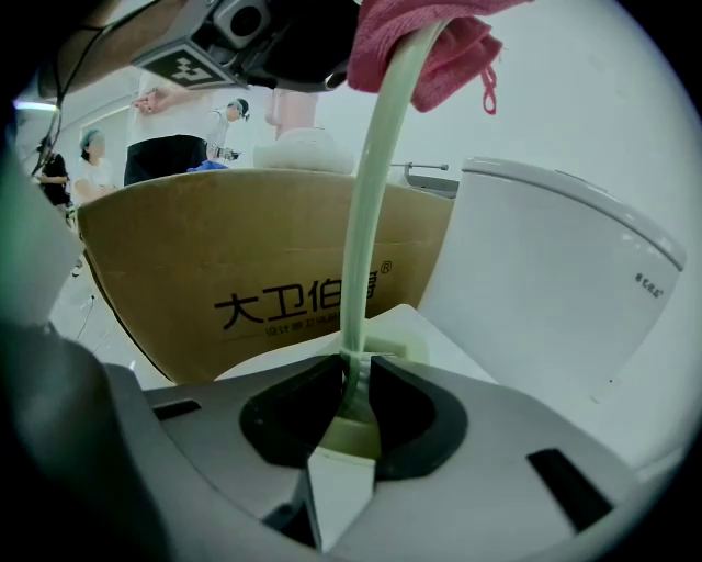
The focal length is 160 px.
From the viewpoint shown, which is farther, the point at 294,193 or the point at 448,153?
the point at 448,153

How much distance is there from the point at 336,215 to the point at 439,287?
24.1cm

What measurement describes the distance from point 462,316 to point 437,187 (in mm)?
426

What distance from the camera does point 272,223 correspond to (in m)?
0.239

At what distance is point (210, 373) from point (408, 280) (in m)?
0.599

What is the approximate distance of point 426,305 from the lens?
345 mm

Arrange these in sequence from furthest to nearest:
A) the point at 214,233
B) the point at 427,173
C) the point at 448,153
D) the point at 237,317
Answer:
the point at 427,173 → the point at 448,153 → the point at 237,317 → the point at 214,233

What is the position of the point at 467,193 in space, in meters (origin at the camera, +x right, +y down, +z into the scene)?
(0.187, -0.137, 0.221)

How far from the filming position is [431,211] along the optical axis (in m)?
0.382

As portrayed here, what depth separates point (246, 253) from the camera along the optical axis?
23.9 cm

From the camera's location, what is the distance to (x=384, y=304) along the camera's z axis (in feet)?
1.570

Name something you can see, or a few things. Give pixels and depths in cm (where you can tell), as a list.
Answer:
- toilet brush (368,218)
- pink cloth (457,64)
- cardboard box (263,274): 27.0 cm
- white toilet (559,287)

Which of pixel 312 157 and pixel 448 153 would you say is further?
pixel 448 153

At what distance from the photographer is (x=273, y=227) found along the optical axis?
0.243 m

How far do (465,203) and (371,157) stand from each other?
24.8cm

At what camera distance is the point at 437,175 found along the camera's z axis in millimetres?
463

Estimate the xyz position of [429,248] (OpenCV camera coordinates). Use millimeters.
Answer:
(226, -86, 460)

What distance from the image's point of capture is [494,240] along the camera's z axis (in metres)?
0.200
